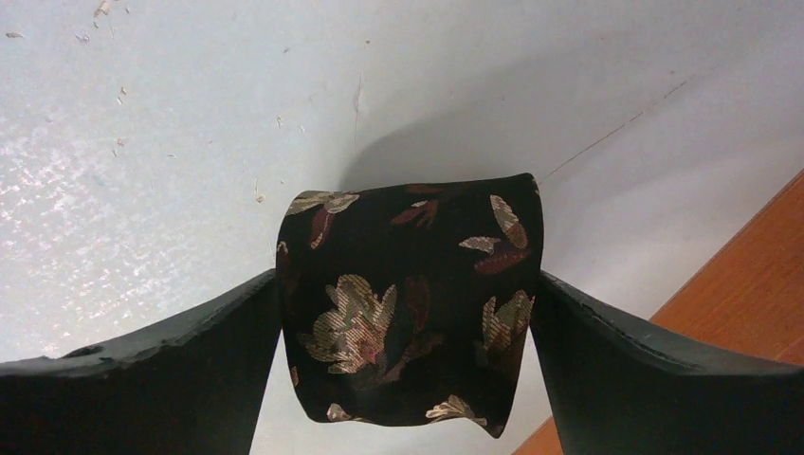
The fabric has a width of sixty-eight millimetres.
